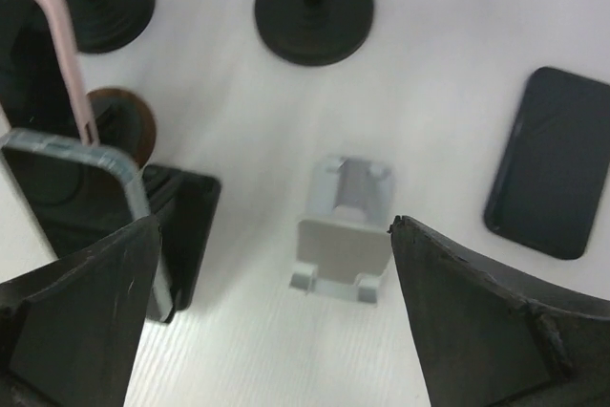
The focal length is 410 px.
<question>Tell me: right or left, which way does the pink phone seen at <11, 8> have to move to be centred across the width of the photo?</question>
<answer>Right</answer>
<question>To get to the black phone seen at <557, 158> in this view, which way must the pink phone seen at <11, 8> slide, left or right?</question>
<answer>Right</answer>
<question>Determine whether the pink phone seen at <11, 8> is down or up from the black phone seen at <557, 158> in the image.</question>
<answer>Up</answer>
